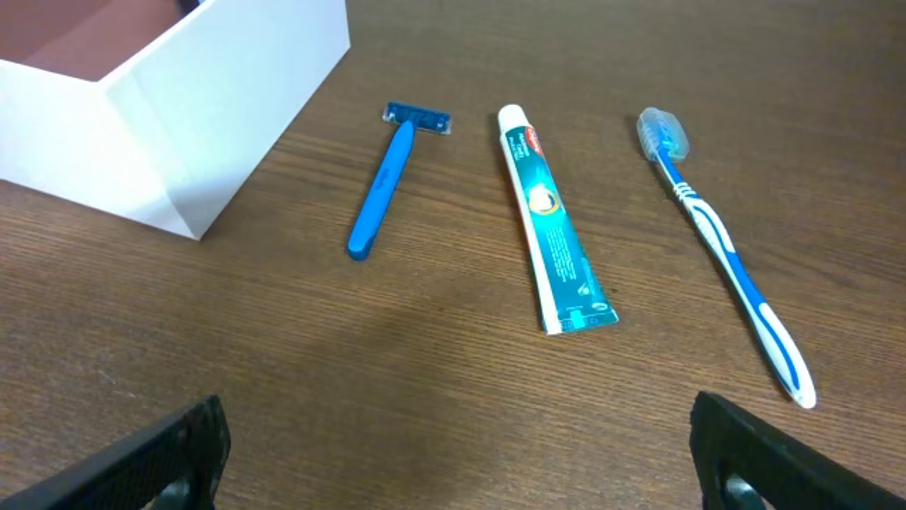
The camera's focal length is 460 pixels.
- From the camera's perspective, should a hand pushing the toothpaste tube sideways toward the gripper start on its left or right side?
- Right
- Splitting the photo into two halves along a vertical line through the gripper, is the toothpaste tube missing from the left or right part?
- Left
